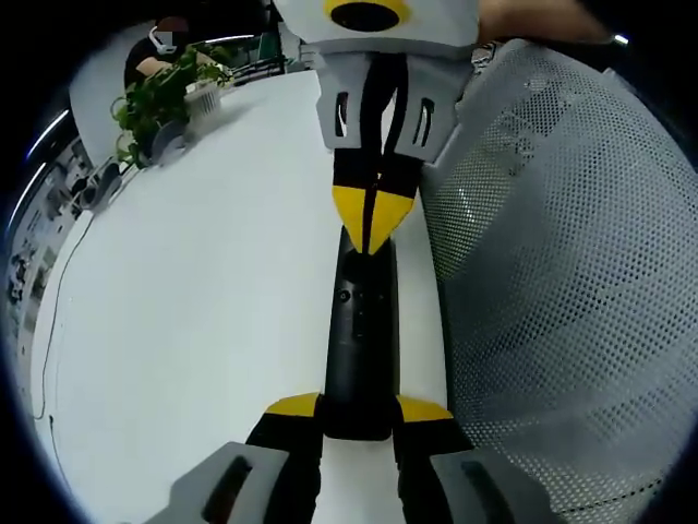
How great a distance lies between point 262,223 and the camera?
0.193 metres

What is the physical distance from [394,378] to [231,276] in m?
0.143

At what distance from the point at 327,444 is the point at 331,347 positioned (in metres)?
0.059

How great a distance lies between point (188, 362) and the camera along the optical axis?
12.7 centimetres

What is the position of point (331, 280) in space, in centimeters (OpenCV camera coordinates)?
(-2.2, -0.3, 16.3)

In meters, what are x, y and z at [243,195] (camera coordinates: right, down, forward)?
(-0.129, -0.096, 0.216)

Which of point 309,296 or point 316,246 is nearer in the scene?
point 309,296

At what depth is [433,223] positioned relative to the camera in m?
0.198

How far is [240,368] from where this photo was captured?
5.09 inches

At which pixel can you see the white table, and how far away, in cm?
(196, 306), 15.0 cm

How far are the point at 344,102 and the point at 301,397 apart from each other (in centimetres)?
15.1

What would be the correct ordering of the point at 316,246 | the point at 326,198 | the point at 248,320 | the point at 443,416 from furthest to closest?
the point at 326,198 → the point at 316,246 → the point at 248,320 → the point at 443,416

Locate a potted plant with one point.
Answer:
(164, 93)

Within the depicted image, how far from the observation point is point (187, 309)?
148 millimetres

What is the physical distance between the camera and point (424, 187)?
0.713 ft

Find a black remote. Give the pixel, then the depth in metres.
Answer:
(361, 328), 0.128 metres

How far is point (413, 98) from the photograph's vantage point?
80mm

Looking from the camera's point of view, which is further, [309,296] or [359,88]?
[309,296]

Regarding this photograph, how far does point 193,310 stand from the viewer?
0.149 m

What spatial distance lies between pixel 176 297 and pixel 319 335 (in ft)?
0.451
